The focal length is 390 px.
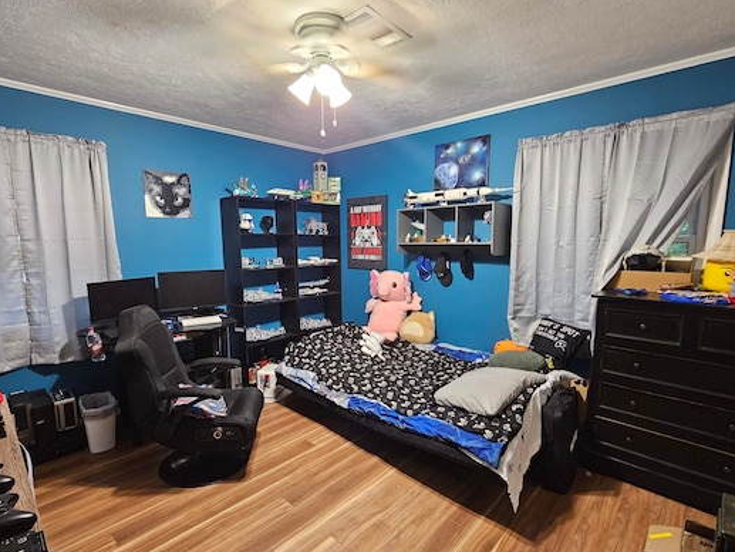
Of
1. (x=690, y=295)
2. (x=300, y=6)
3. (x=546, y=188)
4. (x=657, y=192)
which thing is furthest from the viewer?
(x=546, y=188)

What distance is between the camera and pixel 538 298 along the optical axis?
122 inches

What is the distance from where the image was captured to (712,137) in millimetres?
2367

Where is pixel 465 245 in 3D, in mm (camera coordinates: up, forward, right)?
(255, 3400, 836)

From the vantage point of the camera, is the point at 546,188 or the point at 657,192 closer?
the point at 657,192

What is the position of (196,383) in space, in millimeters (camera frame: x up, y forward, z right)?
(-761, 2647, -1208)

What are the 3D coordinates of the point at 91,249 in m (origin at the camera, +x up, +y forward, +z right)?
(0.19, 2.83, -2.09)

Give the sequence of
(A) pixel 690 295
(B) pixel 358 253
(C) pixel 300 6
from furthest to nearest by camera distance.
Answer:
1. (B) pixel 358 253
2. (A) pixel 690 295
3. (C) pixel 300 6

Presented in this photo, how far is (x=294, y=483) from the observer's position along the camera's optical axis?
227 cm

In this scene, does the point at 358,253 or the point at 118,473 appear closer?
the point at 118,473

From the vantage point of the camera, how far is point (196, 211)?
352 centimetres

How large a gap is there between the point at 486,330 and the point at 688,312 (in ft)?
5.07

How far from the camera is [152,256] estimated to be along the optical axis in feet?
10.7

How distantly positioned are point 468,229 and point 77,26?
2.92m

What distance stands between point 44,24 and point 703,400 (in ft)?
12.3

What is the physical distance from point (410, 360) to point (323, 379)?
2.52 feet

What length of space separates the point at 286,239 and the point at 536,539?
3236mm

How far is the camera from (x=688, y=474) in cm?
210

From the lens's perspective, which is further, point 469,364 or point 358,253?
point 358,253

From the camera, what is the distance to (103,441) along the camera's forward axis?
2.53m

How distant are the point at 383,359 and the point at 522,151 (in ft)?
6.51

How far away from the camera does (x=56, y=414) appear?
242 centimetres

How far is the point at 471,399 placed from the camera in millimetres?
2271
